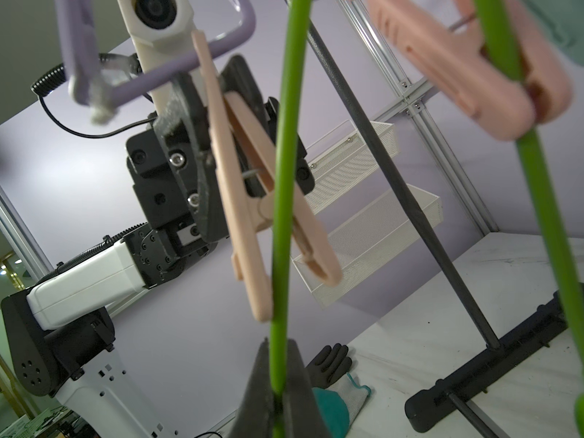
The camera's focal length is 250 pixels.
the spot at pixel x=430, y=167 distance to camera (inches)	27.3
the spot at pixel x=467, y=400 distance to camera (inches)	14.3
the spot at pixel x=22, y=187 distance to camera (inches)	22.6
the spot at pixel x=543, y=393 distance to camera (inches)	12.8
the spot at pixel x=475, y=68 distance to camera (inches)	2.5
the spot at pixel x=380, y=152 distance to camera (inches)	13.6
